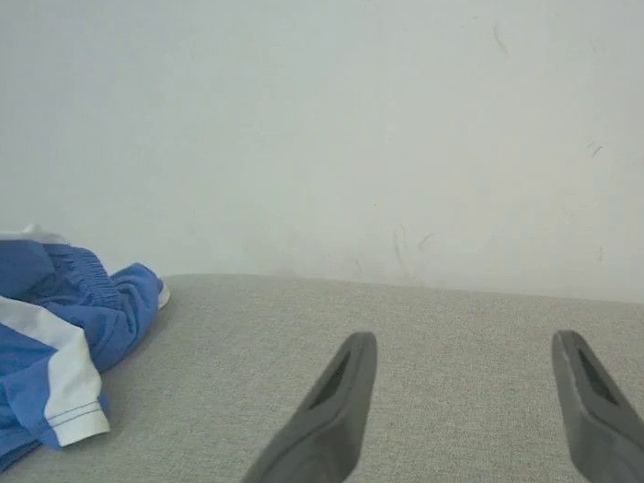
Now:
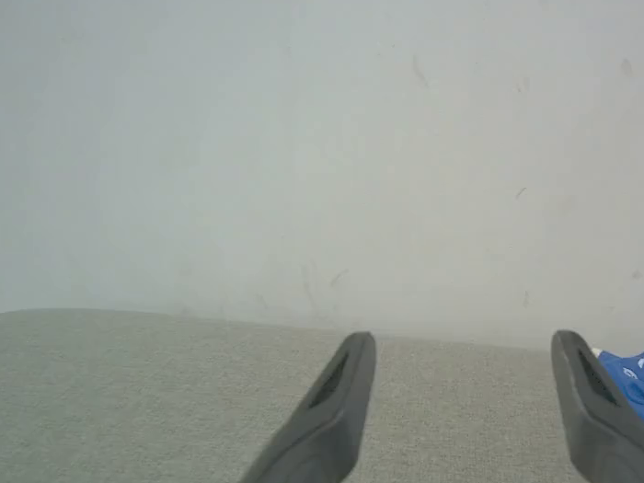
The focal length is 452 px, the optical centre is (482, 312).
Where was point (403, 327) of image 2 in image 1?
[484, 285]
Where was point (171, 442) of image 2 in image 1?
[321, 372]
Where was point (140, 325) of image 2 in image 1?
[269, 284]
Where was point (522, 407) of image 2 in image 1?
[607, 346]
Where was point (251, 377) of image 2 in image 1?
[371, 323]
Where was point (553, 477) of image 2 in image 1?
[640, 402]
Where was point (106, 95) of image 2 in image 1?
[221, 84]
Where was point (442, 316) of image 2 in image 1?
[520, 273]
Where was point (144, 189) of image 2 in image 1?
[256, 167]
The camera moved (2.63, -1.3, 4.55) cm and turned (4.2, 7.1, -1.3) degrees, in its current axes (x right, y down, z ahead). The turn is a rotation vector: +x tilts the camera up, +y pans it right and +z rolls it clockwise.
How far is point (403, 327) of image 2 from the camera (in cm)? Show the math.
In image 1: (484, 285)
Lens distortion: small
With the camera's turn undone = (484, 285) rotated by (-4.2, -7.1, 1.3) degrees = (428, 318)
Parallax in x = 428 − 403 = 25 px
Pixels from centre = 428 − 482 = -54 px
Depth = (focal length × move right − pixels from centre × move ahead) ÷ parallax = (452 × 2.63 − (-54) × 4.55) ÷ 25 = (1188.76 − (-245.7)) ÷ 25 = 1434.46 ÷ 25 = 57.4 cm
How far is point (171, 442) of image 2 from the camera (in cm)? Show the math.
In image 1: (321, 372)
Lens distortion: too large to triangulate
Estimated depth ≈ 26.4 cm
